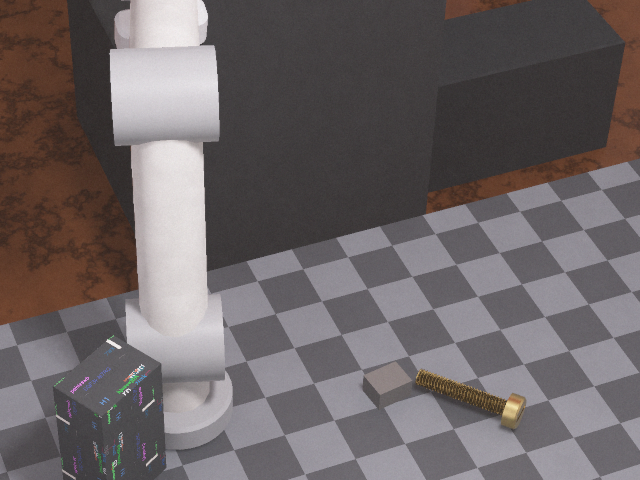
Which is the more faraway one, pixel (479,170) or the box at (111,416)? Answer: pixel (479,170)
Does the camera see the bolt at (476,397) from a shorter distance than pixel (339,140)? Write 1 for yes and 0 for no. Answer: 1
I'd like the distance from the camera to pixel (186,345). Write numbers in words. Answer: one hundred seventy-seven centimetres
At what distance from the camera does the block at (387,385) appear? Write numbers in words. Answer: one hundred eighty-nine centimetres
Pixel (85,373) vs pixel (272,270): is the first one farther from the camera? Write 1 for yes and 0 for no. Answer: 0
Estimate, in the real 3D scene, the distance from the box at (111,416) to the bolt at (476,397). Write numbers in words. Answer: forty-three centimetres
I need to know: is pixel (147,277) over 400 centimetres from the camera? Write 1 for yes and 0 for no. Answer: 0
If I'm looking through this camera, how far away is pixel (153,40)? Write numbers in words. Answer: one hundred sixty-seven centimetres
